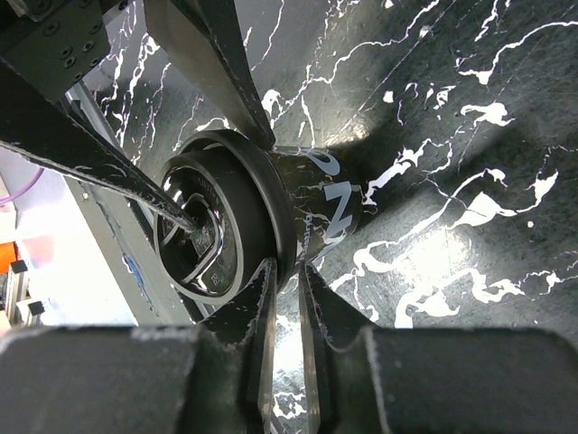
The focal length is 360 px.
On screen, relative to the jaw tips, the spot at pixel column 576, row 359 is lower.
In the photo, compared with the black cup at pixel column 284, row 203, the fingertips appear lower.
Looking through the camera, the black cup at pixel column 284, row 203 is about 5.7 in away.
